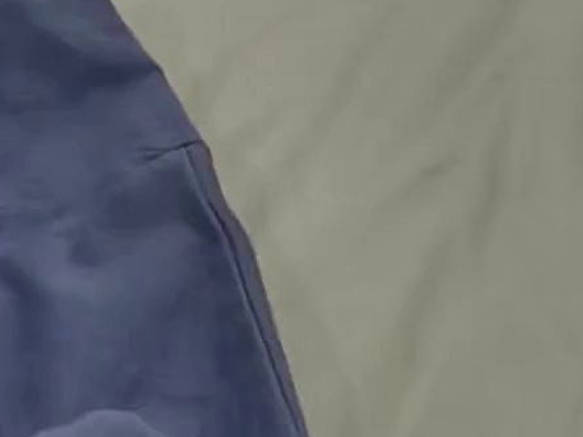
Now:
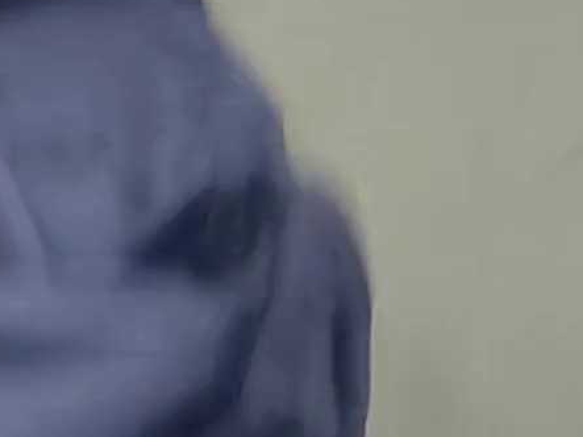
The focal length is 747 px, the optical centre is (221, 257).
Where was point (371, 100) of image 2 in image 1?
[478, 397]
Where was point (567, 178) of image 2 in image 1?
out of view
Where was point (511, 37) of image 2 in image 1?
out of view
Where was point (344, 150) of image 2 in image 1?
out of view
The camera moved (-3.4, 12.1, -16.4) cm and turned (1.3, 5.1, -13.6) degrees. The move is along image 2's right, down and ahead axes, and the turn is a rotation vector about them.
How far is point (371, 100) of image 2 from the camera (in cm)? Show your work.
Same point in image 1: (478, 397)
Lens distortion: too large to triangulate
Depth: about 33.7 cm
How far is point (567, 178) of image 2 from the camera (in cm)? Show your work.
Same point in image 1: out of view, so can't triangulate
Depth: about 33.2 cm
